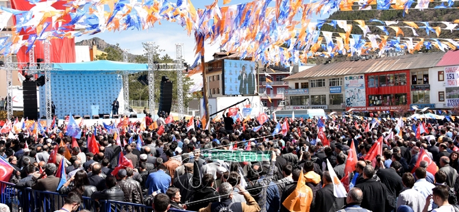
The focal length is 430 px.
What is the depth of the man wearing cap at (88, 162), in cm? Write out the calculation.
Opposite edges: (90, 152), (86, 170)
Actual size: about 37.7 cm
Size in pixels = sqrt((90 - 86)^2 + (170 - 152)^2) = 18 px
Distance = focal length * actual size / size in pixels = 430 * 37.7 / 18 = 900.6 cm
